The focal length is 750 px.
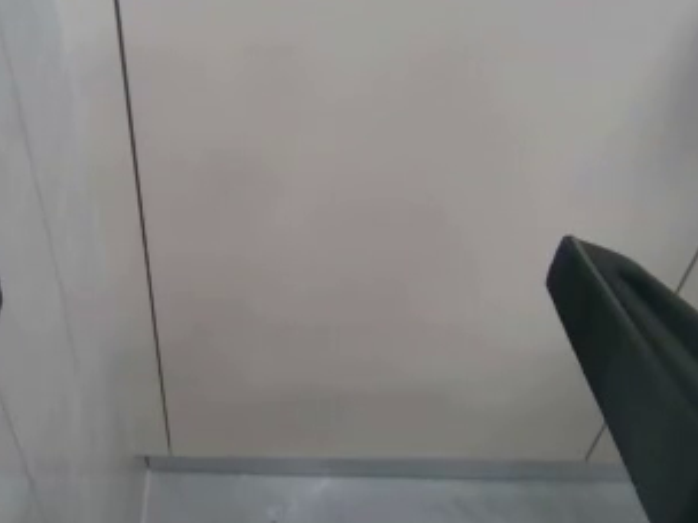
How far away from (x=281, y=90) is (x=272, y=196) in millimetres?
74

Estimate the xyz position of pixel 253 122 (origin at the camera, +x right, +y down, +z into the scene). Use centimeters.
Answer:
(-5.7, -8.1, 44.2)

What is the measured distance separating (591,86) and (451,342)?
0.224 m

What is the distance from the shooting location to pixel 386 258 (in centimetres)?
53.1

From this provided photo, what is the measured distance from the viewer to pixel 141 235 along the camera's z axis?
49.2cm

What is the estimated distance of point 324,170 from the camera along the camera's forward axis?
0.473 meters

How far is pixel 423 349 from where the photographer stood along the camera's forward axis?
0.601m

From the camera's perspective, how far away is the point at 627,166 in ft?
1.653

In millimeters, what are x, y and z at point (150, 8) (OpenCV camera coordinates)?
(-104, -132, 386)

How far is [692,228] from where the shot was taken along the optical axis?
0.553 metres

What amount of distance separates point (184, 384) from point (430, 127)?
0.290 meters

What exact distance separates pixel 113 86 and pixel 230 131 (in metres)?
0.072

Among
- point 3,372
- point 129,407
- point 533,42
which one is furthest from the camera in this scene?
point 129,407

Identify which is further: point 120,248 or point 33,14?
point 120,248

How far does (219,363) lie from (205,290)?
83mm

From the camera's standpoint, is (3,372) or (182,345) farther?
(182,345)

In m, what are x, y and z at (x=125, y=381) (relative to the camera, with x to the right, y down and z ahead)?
(-0.183, 0.099, 0.592)

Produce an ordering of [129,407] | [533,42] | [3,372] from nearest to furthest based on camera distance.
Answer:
[3,372]
[533,42]
[129,407]

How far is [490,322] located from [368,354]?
0.309 ft

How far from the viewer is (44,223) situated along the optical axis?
35.7cm

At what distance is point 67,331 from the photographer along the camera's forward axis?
0.406m

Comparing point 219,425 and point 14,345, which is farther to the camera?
point 219,425

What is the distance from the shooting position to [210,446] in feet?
2.206
